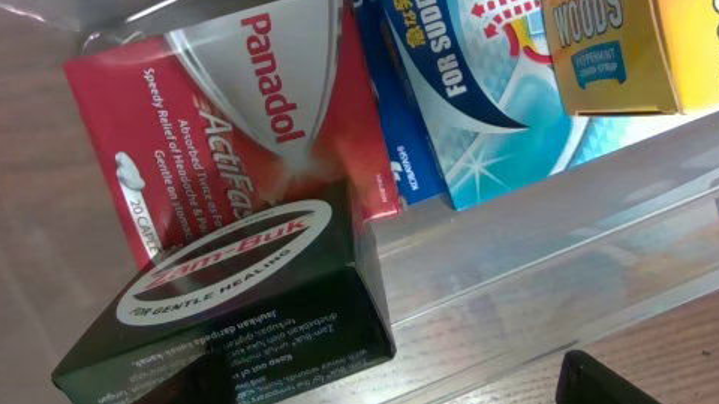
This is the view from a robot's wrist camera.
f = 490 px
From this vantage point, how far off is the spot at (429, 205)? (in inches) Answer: That's 7.2 inches.
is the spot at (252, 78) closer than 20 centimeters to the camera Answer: Yes.
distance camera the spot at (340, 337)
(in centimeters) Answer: 9.5 centimeters from the camera.
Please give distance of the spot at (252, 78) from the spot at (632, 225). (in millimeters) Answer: Best guess: 151 millimeters.
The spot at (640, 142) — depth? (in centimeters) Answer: Close to 18.1 centimeters.
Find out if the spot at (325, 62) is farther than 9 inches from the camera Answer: No.
